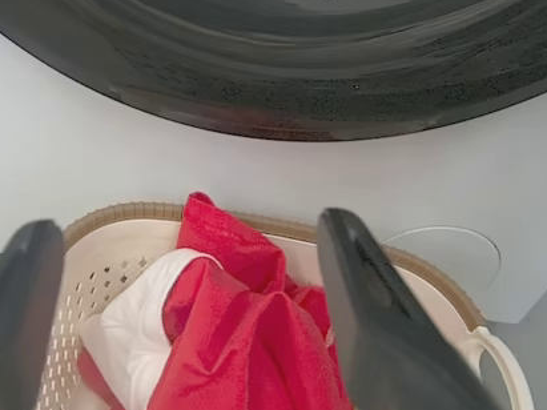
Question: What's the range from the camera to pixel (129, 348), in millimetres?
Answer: 398 millimetres

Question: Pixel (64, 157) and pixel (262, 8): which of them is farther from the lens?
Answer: pixel (64, 157)

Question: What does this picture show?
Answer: A gripper's two dark fingers reach toward a basket of red and white fabric in front of a white appliance with a round dark door.

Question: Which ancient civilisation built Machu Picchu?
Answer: The Inca

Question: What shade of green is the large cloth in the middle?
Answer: It isn't green; it's red.

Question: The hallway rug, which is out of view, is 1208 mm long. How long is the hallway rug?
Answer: 1208 mm

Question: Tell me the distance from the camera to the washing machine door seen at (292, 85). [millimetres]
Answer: 345 millimetres

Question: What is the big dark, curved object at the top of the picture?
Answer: It looks like the round door of a washing machine or dryer.

